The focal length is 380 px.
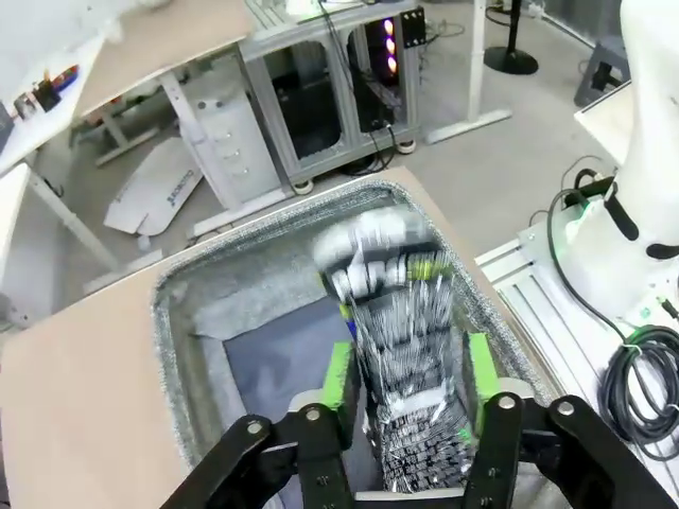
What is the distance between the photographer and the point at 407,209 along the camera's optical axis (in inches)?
11.68

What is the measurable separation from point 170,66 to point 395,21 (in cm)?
74.7

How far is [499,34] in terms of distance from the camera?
6.967 ft

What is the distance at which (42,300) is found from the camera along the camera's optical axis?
57.81 inches

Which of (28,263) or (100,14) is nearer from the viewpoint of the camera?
(28,263)

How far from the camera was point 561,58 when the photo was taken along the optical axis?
196.5 cm

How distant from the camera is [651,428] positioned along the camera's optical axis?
0.324 metres

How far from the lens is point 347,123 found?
1416 millimetres

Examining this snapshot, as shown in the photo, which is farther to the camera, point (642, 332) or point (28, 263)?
point (28, 263)

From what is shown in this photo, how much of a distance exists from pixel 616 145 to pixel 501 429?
618 millimetres

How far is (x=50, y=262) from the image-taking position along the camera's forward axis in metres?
1.620

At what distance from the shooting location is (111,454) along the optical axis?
0.291 meters

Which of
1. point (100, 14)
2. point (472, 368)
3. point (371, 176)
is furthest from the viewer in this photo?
point (100, 14)

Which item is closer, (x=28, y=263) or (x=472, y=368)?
(x=472, y=368)

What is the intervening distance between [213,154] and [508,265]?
121.1 centimetres

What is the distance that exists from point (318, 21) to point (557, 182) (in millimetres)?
1148

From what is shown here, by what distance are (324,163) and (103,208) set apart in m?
1.246

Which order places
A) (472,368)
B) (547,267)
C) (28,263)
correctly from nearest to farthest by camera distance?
(472,368) → (547,267) → (28,263)

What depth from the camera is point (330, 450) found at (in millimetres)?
88

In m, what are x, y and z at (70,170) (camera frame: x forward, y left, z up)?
(2.068, 1.782, 0.596)

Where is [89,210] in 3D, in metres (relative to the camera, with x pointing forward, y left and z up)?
(1.813, 1.384, 0.275)

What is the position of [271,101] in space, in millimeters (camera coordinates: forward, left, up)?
(1243, 237, 550)

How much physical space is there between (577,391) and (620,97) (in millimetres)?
522
